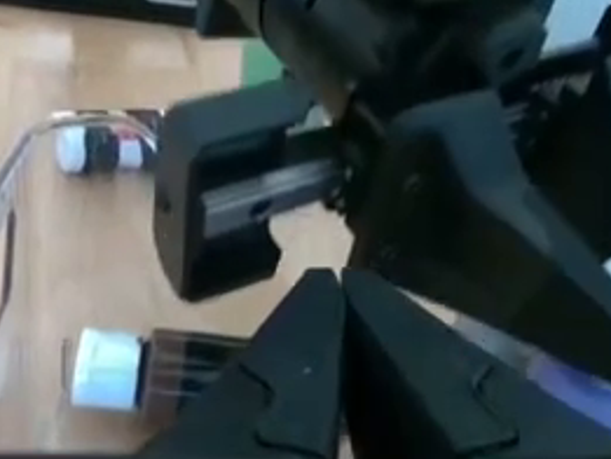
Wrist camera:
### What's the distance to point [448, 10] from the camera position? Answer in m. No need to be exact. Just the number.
0.19

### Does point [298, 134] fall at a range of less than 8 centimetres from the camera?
No

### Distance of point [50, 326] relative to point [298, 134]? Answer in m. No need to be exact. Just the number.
0.19

